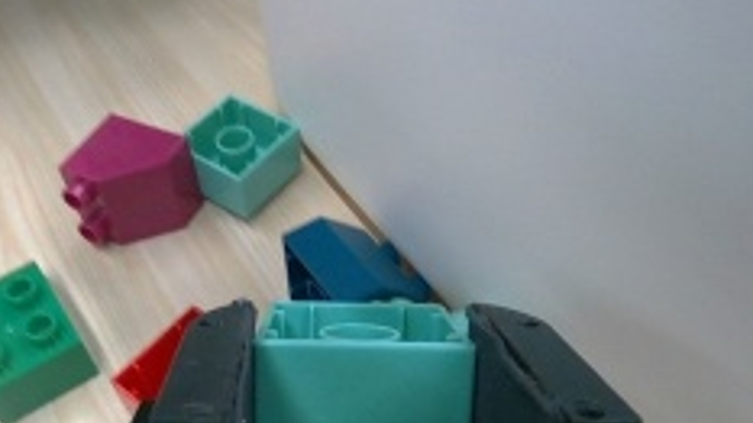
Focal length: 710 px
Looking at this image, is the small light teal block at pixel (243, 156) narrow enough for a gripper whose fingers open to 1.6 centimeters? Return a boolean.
false
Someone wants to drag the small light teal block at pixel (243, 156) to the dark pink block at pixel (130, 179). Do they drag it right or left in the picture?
left
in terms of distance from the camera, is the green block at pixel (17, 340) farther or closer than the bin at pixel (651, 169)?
farther
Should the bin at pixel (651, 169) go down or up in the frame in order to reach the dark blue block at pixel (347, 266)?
down
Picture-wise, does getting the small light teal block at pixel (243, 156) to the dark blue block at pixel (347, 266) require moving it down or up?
down
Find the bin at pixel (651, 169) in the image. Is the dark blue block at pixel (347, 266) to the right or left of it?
left
